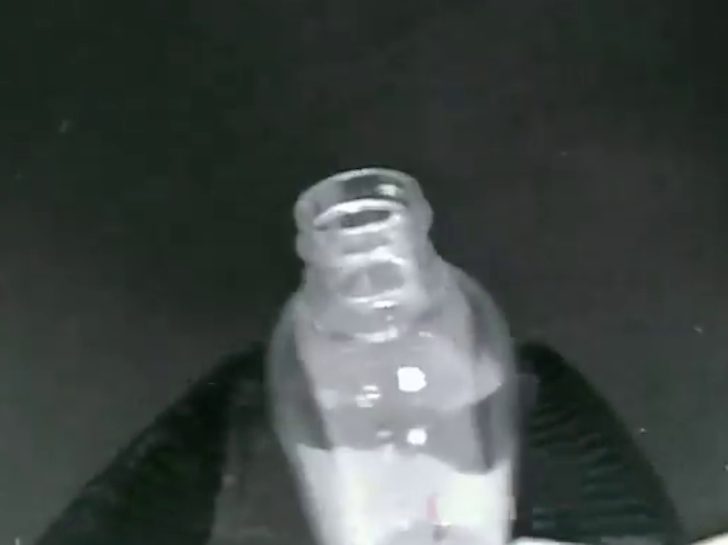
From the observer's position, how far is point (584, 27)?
10.7 cm

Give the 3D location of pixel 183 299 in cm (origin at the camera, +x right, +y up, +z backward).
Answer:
(-3.5, -0.5, -12.4)

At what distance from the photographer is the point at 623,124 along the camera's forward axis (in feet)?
0.388

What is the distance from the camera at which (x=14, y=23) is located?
93 mm

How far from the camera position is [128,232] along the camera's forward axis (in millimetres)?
114

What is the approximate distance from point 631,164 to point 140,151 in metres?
0.089

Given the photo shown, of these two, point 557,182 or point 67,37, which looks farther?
point 557,182

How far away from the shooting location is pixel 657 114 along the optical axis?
11.8cm

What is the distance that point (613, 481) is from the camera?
0.092m

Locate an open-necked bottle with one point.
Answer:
(379, 306)

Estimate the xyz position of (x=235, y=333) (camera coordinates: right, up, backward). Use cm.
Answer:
(-2.6, -1.2, -13.0)

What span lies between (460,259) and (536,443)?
41 millimetres

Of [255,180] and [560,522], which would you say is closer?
[560,522]

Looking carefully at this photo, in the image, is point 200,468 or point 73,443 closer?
point 200,468

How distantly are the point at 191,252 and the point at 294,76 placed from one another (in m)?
0.038

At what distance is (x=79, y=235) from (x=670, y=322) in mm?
127

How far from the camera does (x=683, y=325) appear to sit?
0.496 ft

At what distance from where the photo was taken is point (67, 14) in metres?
0.093
